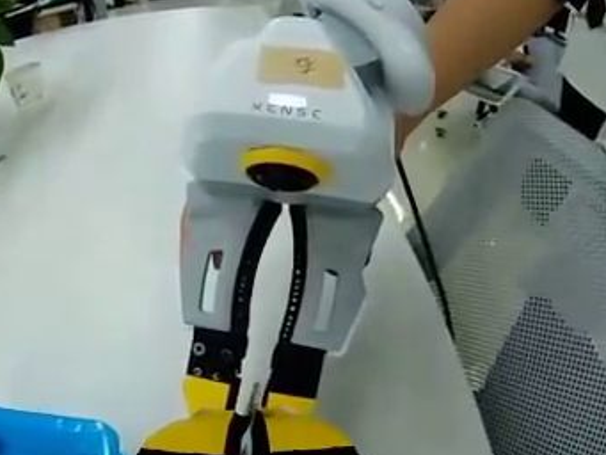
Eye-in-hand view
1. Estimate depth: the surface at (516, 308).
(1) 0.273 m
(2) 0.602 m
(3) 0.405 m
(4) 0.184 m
1
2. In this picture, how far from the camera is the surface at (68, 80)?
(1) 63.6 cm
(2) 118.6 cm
1
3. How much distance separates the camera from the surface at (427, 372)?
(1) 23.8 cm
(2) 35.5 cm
1
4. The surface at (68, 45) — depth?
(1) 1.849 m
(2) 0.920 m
2
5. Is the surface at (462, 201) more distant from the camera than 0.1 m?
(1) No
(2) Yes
2
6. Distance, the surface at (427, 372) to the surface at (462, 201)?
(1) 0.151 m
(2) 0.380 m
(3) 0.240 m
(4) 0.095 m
1
